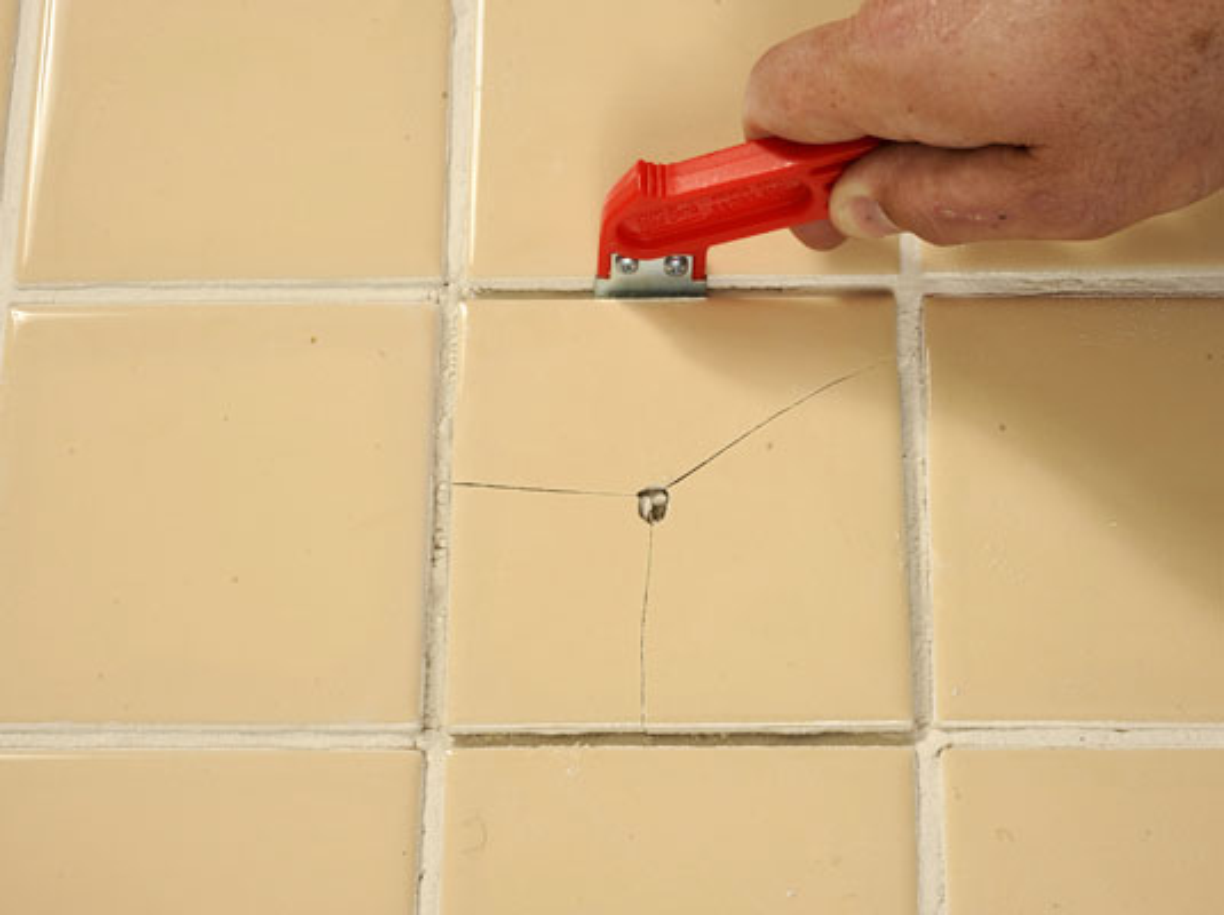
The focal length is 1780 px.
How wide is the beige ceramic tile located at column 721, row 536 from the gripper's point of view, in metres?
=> 0.107 m.
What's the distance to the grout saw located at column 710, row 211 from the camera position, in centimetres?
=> 42.1 cm.
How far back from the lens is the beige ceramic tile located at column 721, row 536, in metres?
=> 0.430 m.
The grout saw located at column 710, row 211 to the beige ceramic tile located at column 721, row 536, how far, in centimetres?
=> 7.8 cm.
